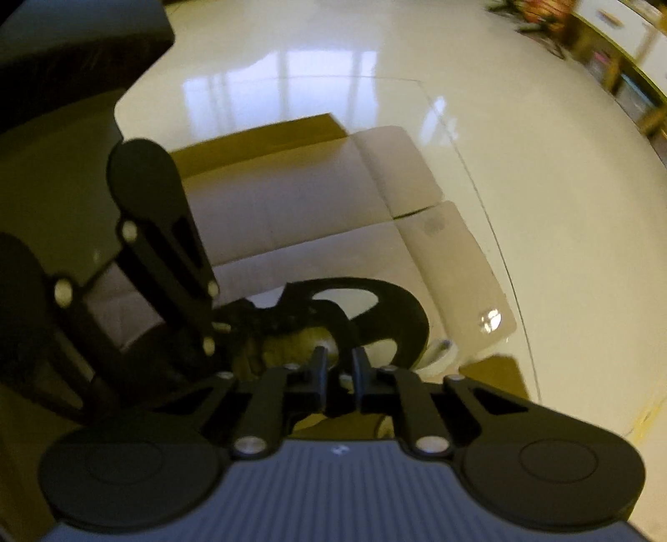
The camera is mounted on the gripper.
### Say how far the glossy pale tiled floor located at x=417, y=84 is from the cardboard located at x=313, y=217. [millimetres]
338 mm

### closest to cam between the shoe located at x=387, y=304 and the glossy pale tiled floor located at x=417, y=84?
The shoe

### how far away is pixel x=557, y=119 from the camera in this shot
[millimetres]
469 mm

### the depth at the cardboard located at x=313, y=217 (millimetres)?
302 mm

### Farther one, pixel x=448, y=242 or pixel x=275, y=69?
Pixel x=275, y=69

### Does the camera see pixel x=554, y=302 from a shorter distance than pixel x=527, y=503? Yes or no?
No

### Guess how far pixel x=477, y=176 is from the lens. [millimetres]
356 mm

